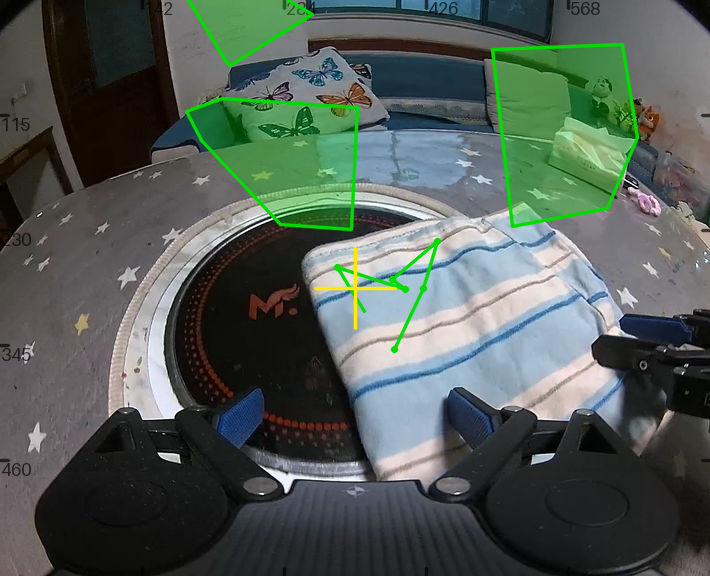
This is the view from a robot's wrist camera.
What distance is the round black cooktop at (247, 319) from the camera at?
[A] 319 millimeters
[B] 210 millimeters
[B] 210 millimeters
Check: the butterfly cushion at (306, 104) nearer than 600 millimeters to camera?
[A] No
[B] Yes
[A] No
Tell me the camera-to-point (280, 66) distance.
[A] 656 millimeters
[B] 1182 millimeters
[B] 1182 millimeters
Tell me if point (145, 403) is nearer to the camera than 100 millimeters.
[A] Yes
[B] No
[B] No
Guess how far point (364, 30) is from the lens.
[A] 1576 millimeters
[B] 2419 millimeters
[A] 1576 millimeters
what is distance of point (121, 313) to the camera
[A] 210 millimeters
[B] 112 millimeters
[A] 210 millimeters
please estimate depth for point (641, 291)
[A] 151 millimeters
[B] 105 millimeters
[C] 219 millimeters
[C] 219 millimeters
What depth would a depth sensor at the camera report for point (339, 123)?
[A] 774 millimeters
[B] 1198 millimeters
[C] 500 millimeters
[B] 1198 millimeters
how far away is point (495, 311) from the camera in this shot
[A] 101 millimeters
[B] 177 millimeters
[B] 177 millimeters
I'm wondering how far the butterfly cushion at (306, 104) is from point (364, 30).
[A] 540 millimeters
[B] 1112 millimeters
[B] 1112 millimeters
